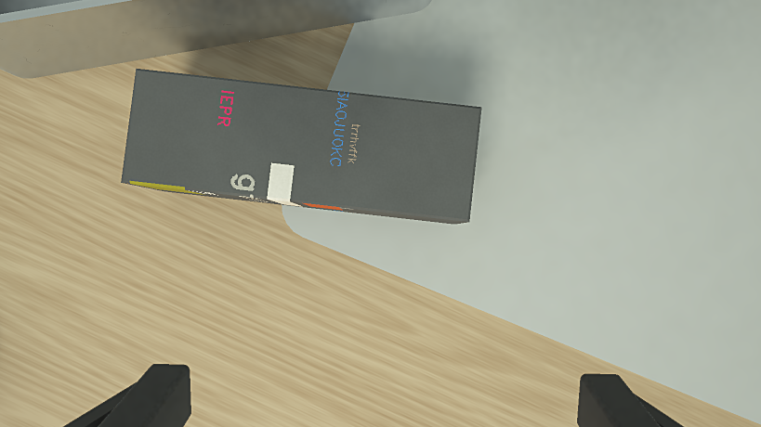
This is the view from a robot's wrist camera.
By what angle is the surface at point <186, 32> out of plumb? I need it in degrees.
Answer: 0
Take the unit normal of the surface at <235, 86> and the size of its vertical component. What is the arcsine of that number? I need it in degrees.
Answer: 89
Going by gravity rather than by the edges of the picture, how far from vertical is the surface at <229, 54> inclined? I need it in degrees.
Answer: 90
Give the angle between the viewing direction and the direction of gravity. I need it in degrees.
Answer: 2
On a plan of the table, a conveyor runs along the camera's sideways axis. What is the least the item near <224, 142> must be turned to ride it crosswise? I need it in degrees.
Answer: 82
